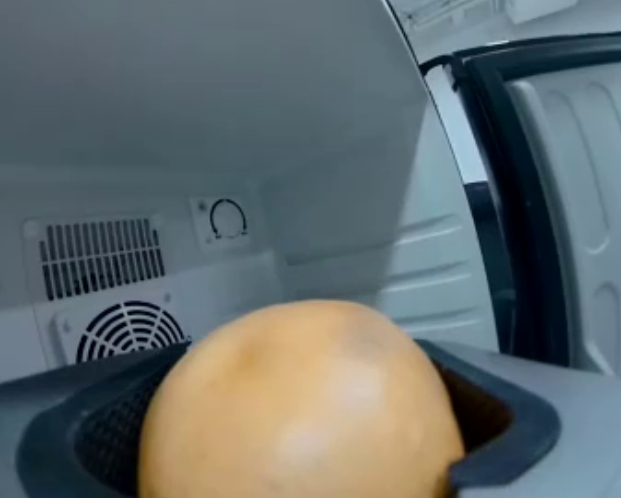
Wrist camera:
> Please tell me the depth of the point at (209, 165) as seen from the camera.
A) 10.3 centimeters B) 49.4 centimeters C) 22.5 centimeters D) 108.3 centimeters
C
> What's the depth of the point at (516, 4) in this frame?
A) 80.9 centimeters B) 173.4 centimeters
B
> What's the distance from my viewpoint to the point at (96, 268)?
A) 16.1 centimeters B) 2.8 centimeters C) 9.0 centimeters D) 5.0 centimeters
A
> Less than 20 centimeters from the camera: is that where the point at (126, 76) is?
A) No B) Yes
B
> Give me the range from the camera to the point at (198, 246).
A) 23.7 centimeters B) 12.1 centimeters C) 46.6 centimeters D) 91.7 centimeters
A
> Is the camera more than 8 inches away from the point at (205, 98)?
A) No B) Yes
A
